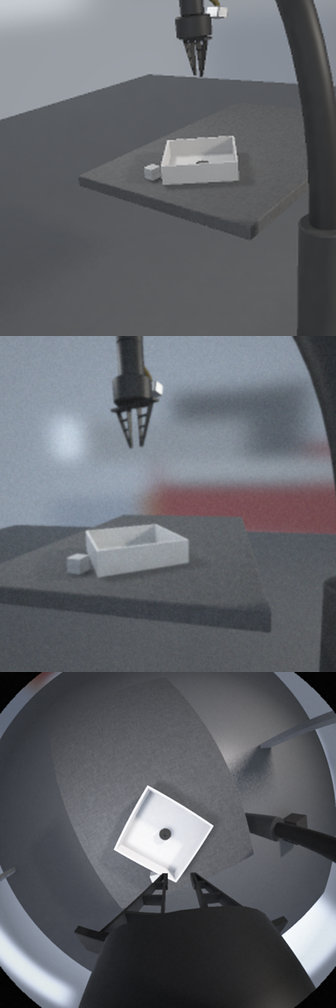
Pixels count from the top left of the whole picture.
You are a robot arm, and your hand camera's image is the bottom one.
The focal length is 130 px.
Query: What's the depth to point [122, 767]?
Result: 30.3 cm
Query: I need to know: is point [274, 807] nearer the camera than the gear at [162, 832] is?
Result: No
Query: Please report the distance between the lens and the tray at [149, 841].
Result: 35.1 cm
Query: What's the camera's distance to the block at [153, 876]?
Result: 35.0 cm
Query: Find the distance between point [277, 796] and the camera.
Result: 120.5 cm
